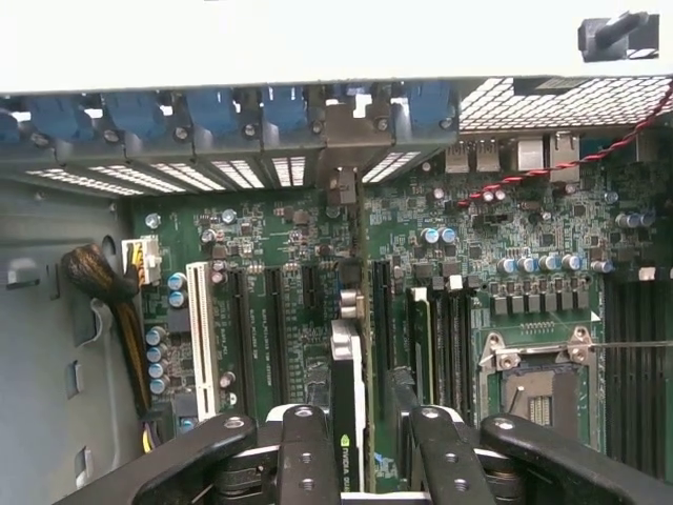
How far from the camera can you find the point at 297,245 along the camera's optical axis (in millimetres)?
239

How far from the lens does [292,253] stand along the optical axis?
0.784 ft

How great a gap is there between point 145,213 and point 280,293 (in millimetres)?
88

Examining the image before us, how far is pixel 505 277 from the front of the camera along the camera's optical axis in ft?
0.819

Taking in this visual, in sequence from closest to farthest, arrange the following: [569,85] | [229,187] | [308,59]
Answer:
[308,59] < [569,85] < [229,187]

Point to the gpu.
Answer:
(347, 388)

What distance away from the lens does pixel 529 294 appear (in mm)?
250

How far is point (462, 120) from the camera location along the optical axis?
7.36 inches

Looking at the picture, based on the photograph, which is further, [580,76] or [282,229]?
[282,229]

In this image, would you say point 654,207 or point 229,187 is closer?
point 229,187

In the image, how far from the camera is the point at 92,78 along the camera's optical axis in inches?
3.30

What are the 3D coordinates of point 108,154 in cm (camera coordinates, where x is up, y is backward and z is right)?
(3.1, -12.4, -6.8)

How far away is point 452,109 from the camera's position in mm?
129

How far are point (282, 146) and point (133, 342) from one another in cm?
15.3

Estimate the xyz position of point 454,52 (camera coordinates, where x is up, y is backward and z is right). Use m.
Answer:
(0.045, -0.089, 0.026)

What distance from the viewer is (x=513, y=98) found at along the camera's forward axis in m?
0.158

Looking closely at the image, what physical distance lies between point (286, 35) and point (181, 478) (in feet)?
0.305

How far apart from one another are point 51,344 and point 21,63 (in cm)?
11.9
